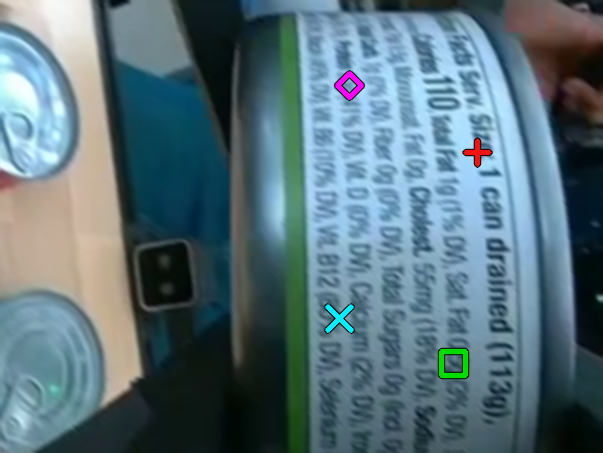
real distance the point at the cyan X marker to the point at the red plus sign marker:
23 mm
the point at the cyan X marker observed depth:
71 mm
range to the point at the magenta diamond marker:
79 mm
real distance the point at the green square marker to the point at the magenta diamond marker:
33 mm
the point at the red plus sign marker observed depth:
75 mm
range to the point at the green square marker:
72 mm
